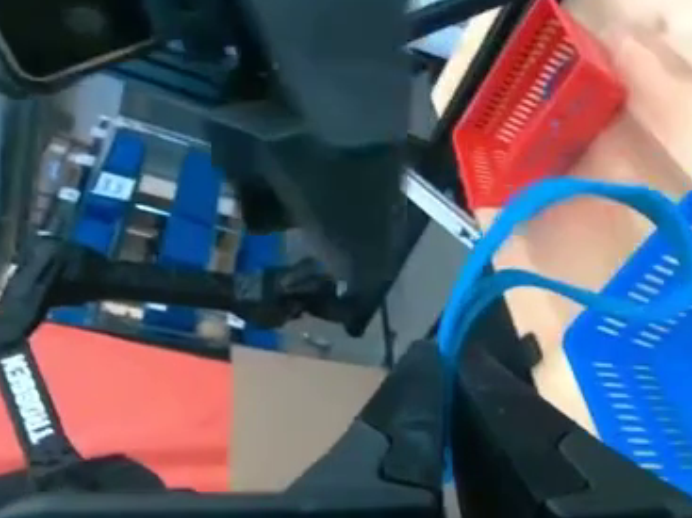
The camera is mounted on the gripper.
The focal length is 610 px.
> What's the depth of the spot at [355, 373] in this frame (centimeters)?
267 centimeters.
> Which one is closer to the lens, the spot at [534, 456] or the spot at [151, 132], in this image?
The spot at [534, 456].
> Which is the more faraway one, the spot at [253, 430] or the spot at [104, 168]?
The spot at [104, 168].
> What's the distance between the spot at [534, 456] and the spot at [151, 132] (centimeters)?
400 centimeters.
